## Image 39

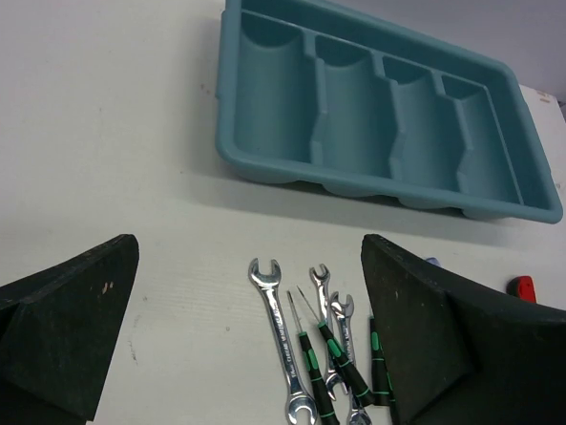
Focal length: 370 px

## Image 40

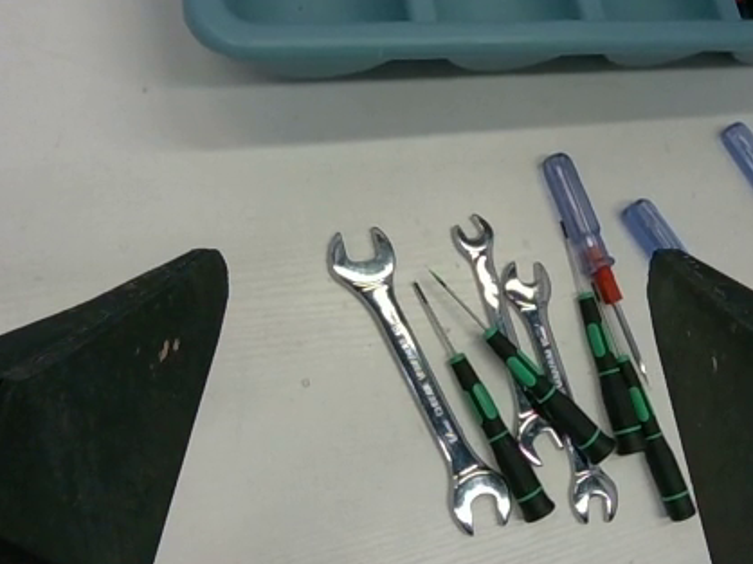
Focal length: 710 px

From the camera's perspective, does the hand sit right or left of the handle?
Left
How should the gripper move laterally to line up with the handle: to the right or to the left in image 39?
Right
